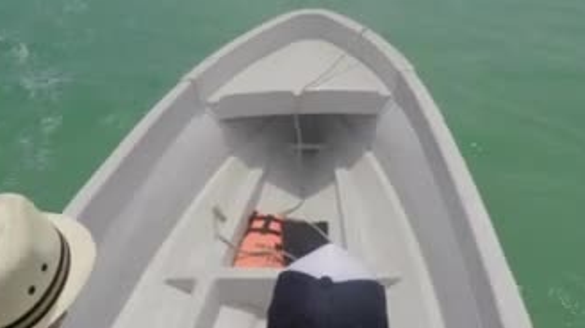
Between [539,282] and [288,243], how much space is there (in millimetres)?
3302

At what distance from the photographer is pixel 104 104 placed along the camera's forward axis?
13577 millimetres

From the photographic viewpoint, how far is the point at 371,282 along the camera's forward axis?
1.25 meters

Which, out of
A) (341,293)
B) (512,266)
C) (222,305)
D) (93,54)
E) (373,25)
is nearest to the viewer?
(341,293)

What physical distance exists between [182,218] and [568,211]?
5.57 metres

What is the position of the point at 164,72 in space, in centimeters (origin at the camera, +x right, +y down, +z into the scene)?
(-345, -250, 1693)

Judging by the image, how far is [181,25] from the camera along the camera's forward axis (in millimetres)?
26108

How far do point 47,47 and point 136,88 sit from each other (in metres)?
8.04

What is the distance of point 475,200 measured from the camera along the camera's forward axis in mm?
3097

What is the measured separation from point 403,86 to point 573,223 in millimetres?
3881

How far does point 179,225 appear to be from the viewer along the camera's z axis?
4.12 m

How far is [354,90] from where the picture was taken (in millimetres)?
4863

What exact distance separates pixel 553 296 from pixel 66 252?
5452 millimetres

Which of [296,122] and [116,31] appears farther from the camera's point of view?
[116,31]

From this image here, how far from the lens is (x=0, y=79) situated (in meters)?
16.3

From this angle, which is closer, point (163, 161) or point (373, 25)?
point (163, 161)

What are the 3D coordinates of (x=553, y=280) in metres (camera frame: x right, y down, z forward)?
(2.67, 1.19, 6.12)

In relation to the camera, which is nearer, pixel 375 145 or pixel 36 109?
pixel 375 145

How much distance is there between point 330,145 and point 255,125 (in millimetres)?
667

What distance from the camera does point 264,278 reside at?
3.29m

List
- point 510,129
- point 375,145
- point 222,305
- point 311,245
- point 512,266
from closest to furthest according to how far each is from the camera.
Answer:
point 222,305
point 311,245
point 375,145
point 512,266
point 510,129

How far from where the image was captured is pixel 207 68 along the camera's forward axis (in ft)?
17.1

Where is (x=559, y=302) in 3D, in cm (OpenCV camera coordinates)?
(259, 134, 581)
